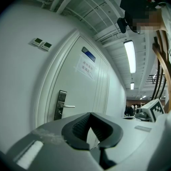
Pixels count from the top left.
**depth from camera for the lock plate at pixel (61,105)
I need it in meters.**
0.431 m

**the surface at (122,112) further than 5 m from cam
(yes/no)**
no

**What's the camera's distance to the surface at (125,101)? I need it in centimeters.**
304.3 cm

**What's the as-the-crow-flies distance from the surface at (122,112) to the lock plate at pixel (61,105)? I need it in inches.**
138.5 in

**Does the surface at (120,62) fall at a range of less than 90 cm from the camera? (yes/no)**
no

